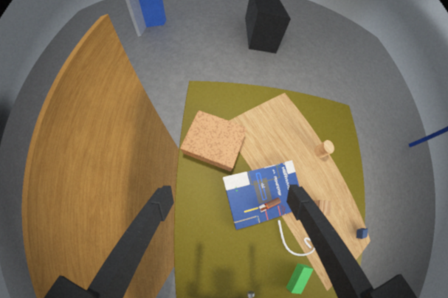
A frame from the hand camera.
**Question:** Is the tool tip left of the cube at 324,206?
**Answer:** Yep.

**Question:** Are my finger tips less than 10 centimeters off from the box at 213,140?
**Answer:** Nope.

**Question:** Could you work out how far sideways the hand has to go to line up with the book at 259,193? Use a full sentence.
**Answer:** The lateral offset of the book at 259,193 from the gripper fingertips is 6.7 centimeters to the right.

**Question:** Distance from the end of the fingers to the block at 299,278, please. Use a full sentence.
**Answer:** From the fingertips, the distance to the block at 299,278 comes to 35.8 centimeters.

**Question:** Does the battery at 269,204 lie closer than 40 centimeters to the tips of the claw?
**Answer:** Yep.

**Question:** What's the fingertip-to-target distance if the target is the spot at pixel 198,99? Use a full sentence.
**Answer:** The spot at pixel 198,99 lies roughly 36.5 centimeters from the fingertips.

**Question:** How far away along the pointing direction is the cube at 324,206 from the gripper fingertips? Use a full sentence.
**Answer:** Projected onto the approach axis, the distance from the fingertips to the cube at 324,206 comes to 19.1 centimeters.

